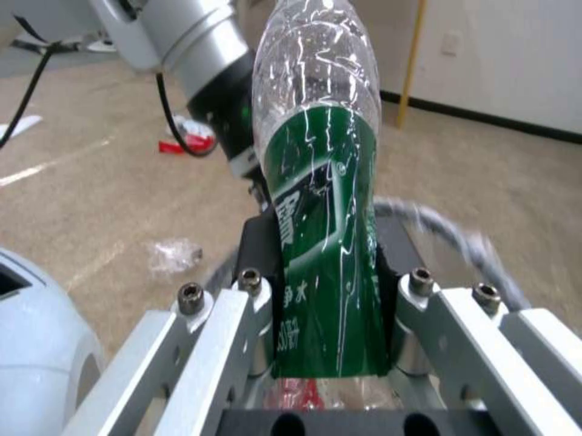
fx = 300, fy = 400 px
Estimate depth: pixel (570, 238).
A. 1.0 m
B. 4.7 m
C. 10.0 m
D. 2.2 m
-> A
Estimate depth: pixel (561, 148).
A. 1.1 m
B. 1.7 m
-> B
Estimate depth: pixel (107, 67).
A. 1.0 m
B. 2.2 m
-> B
